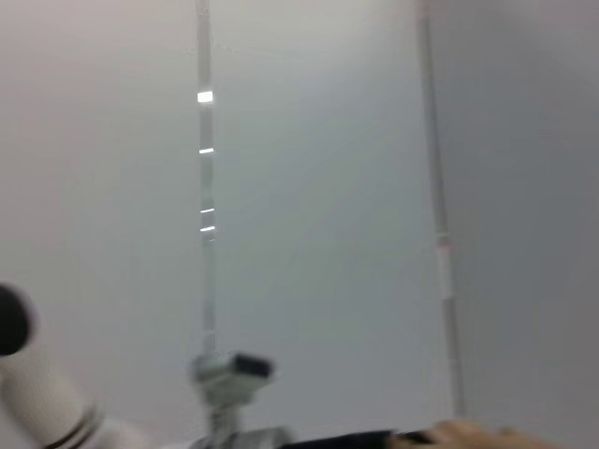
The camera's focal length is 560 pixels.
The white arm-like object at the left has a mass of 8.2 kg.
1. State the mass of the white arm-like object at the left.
The white arm-like object at the left has a mass of 8.2 kg.
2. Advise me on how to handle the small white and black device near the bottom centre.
Hold it gently by its light-coloured body and avoid knocking or pressing on its dark end.
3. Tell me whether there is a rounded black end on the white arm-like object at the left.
Yes, the white arm-like object at the left has a rounded black end.
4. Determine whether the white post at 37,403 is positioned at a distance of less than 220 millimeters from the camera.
no
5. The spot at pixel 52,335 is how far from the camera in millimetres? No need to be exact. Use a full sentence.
The distance from the camera to the spot at pixel 52,335 is 817 millimeters.
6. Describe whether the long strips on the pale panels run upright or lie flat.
Roughly upright
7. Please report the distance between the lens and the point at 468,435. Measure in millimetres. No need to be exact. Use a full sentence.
The camera sees the point at 468,435 at a depth of 408 millimeters.
